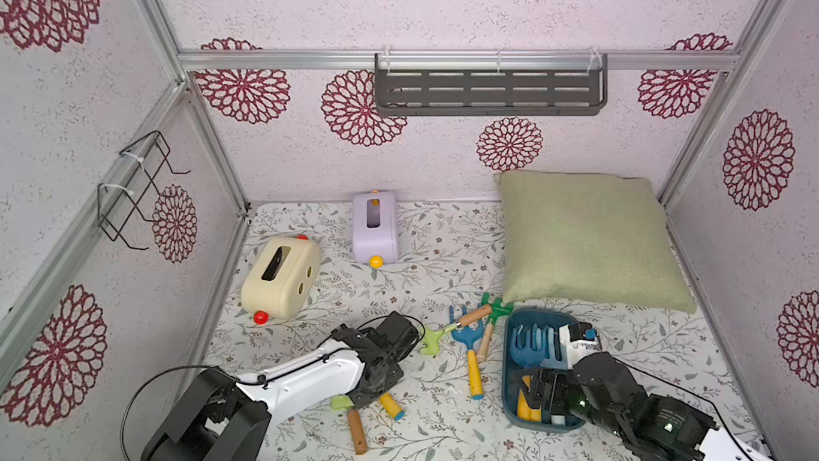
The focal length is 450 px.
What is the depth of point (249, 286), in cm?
96.5
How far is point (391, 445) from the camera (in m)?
0.84
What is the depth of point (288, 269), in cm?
97.1
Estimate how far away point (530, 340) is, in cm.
95.5
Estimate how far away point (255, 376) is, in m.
0.50
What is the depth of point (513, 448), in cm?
83.6
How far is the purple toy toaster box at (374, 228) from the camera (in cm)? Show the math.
Edge pixels: (351, 228), (397, 228)
Real size ~ 11.0 cm
Size in pixels = 397 - 351 = 46 px
Depth = focal length * real size / size in pixels = 450 * 11.0 / 46 = 107.6 cm
